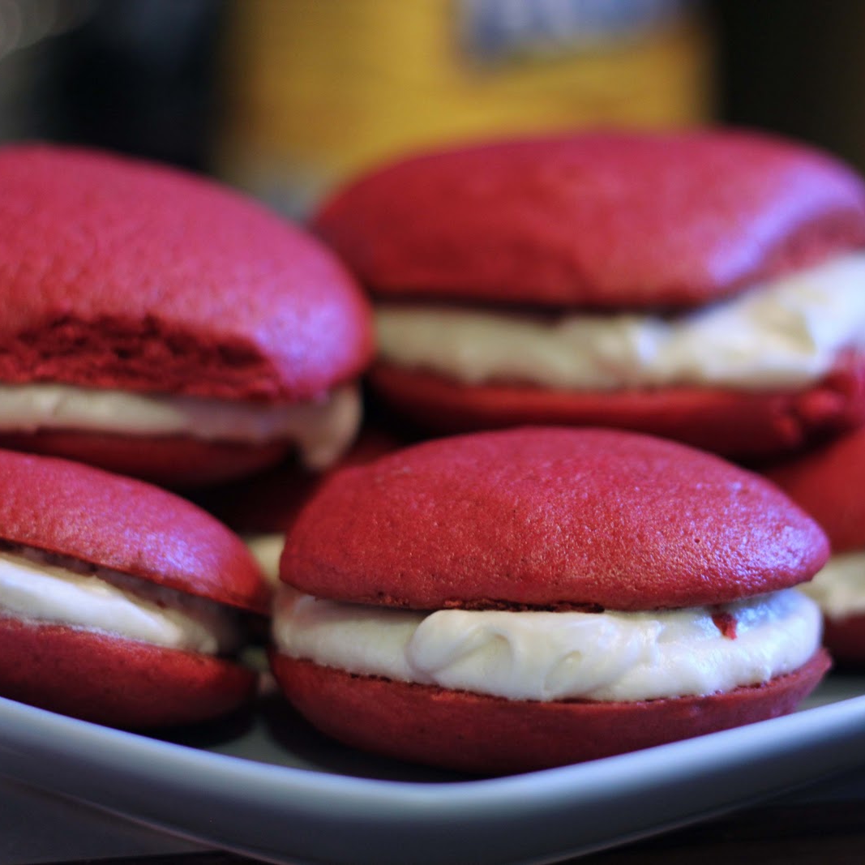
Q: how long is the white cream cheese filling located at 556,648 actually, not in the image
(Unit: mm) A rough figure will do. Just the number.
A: 55
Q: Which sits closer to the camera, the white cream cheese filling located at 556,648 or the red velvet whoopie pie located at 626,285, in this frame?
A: white cream cheese filling
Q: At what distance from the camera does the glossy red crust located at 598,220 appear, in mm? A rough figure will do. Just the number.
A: 237
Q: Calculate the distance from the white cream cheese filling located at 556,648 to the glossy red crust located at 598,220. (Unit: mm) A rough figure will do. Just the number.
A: 71
